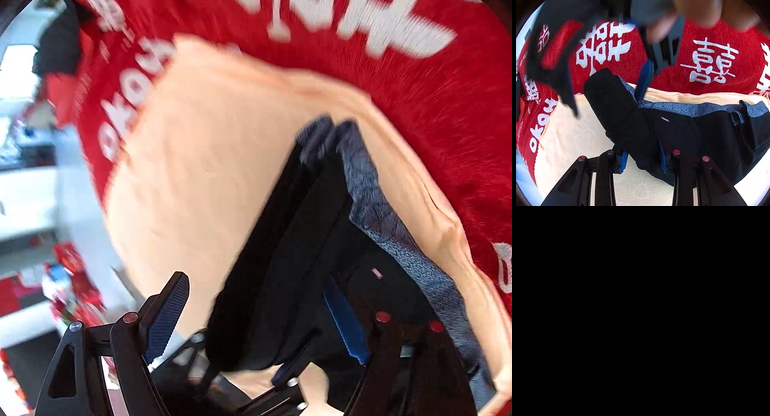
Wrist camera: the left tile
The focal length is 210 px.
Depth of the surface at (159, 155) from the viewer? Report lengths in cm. 29.1 cm
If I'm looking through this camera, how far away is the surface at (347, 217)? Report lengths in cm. 16.1 cm
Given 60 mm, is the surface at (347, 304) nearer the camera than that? no
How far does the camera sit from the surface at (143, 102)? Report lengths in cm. 30.9 cm
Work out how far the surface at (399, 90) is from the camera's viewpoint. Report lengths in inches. 5.5 in
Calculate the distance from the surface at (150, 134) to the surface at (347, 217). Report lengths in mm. 311 mm
